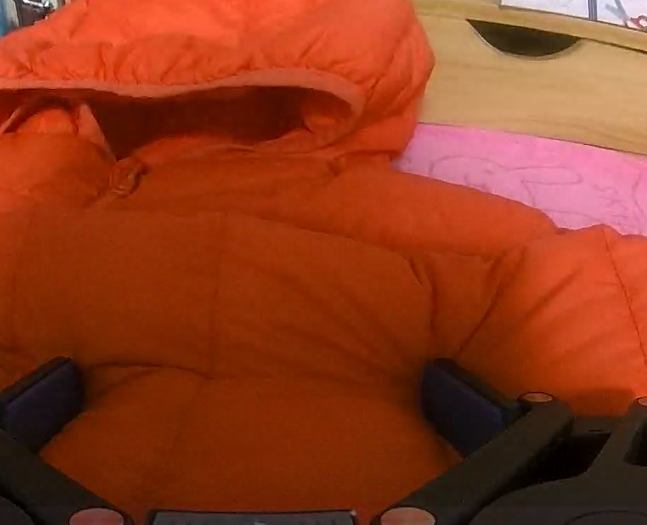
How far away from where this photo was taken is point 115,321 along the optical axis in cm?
13.8

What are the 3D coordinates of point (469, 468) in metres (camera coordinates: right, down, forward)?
(0.022, 0.030, 0.071)

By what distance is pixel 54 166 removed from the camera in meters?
0.197

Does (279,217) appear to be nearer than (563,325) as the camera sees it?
No

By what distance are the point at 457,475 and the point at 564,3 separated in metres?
0.294

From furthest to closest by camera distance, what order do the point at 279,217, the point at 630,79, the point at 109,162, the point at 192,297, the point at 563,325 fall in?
the point at 630,79
the point at 109,162
the point at 279,217
the point at 192,297
the point at 563,325

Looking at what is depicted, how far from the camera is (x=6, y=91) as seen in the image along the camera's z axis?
0.204 meters

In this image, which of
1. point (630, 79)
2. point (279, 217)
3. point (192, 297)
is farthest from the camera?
point (630, 79)

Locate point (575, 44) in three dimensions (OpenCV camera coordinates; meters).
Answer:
(0.157, -0.128, 0.276)

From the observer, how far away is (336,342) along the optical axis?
0.438 feet

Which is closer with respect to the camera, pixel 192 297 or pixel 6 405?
pixel 6 405

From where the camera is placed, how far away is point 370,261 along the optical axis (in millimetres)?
150

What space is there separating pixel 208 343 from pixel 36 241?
7.6 cm

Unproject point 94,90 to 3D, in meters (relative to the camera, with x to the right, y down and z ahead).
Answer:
(-0.096, -0.073, 0.202)

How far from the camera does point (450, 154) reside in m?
0.298

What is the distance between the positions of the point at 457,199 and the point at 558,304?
62 millimetres

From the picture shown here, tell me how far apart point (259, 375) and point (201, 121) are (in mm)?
129

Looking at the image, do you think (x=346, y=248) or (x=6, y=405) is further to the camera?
(x=346, y=248)

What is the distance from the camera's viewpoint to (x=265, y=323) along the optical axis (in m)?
0.136

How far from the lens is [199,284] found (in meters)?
0.147

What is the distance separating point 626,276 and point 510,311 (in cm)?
3.5

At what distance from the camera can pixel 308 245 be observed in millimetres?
156

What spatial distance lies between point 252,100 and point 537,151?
18.7 centimetres
